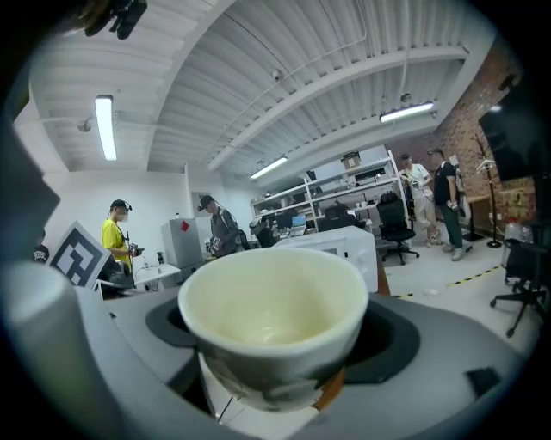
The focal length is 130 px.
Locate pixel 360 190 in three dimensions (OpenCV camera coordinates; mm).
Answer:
(1875, -614, 2546)

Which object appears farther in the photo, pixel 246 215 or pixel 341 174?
pixel 246 215

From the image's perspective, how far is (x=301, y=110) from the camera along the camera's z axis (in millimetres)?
1858

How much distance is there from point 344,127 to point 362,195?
210.3 centimetres

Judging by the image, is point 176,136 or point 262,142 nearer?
point 176,136

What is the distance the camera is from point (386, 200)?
6.443 ft

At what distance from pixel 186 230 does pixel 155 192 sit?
1.151 meters

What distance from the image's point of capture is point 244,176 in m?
3.989

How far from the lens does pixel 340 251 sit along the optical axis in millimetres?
445

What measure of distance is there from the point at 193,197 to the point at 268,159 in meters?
2.195

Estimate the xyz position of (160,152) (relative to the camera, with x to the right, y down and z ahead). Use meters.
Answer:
(-2.273, -1.302, 1.915)

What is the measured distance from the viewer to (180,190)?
8.072ft

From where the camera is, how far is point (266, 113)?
69.41 inches

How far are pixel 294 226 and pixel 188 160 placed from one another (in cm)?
278.7

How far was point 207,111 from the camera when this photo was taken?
1.461m

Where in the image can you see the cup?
[271,317]

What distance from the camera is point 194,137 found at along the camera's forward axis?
1931 millimetres

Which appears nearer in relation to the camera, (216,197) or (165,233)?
(165,233)
